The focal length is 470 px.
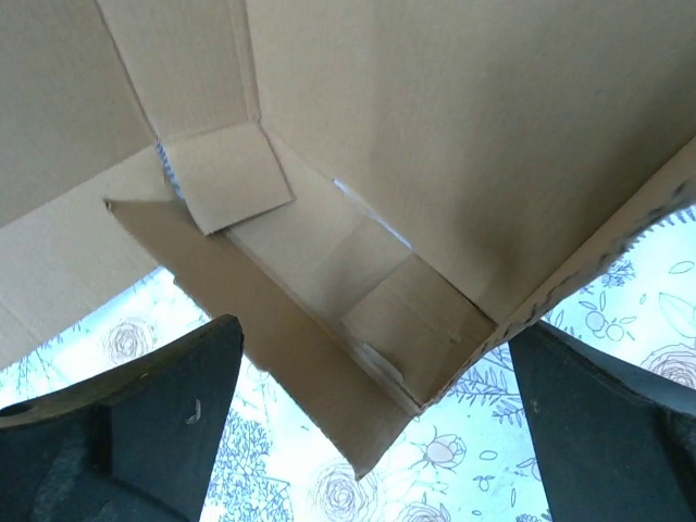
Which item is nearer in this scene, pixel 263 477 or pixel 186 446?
pixel 186 446

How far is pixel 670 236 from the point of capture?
8.76 inches

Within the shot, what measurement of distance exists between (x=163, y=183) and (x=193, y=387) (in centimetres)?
17.2

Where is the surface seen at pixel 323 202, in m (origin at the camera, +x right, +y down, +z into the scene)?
(-0.012, -0.031, 0.250)

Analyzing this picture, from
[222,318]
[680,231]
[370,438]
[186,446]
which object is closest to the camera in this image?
[186,446]

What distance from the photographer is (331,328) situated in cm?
22.7

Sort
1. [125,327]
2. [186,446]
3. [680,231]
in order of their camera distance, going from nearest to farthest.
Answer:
[186,446] → [680,231] → [125,327]

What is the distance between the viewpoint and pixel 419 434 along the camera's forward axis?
0.762 feet

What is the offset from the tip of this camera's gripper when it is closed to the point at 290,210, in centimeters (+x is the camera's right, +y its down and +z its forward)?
(-3.8, -4.7, 10.3)

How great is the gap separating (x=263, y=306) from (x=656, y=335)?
0.621 ft

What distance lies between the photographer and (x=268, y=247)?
24.9 cm

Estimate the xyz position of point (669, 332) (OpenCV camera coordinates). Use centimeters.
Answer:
(15.5, 3.4, 21.5)

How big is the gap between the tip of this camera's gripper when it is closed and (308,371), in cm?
6.6

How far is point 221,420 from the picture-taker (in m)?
0.132

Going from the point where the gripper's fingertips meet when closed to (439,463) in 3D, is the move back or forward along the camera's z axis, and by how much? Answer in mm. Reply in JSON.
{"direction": "forward", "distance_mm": 79}

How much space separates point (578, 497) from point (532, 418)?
31 mm

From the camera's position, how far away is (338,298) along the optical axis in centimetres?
23.2

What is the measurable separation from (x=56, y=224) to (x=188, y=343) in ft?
0.545

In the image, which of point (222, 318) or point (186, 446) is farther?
point (222, 318)

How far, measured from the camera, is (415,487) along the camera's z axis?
228 millimetres

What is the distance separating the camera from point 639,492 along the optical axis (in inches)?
2.85

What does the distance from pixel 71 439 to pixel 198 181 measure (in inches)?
7.61

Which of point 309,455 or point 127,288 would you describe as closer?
point 309,455

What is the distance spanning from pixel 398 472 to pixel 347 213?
133 mm

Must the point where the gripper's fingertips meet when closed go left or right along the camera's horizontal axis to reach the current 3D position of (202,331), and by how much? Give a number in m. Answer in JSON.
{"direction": "left", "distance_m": 0.047}

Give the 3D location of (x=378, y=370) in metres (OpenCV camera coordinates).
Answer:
(0.014, 0.050, 0.213)

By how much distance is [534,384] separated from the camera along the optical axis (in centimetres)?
12.4
